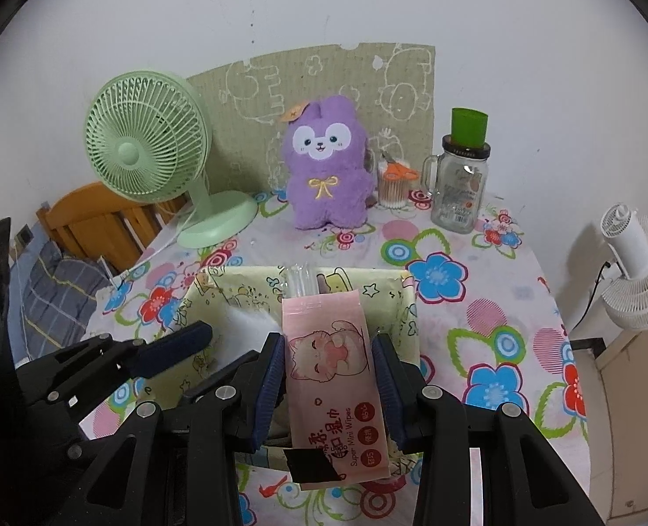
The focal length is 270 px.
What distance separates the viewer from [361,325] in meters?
0.122

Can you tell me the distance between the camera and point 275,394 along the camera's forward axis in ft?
0.300

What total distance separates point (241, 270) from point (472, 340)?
9.83 inches

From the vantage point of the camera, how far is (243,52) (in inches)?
14.01

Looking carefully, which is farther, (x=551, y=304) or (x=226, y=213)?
(x=226, y=213)

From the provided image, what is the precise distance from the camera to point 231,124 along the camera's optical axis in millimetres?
461

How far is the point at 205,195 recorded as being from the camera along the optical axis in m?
0.449

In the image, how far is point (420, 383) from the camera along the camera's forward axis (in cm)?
8.1

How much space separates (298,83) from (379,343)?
454 millimetres

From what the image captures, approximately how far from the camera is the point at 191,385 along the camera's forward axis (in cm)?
20.1

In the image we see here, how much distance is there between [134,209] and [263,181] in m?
0.399

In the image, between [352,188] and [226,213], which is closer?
[352,188]

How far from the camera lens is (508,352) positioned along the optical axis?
9.20 inches

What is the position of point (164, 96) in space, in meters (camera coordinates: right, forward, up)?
(-0.195, 0.241, 0.205)

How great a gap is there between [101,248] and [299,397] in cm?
104.2

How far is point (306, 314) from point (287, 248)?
28.8cm

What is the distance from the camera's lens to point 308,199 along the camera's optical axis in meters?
0.398

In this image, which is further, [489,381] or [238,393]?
[489,381]

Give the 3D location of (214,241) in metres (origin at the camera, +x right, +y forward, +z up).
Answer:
(-0.189, 0.440, 0.037)

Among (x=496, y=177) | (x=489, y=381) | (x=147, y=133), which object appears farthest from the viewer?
(x=496, y=177)

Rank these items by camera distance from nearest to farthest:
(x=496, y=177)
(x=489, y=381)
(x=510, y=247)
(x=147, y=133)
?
(x=489, y=381)
(x=147, y=133)
(x=510, y=247)
(x=496, y=177)

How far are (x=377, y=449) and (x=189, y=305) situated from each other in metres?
0.195

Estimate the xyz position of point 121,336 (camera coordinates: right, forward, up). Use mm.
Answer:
(-306, 313, -107)
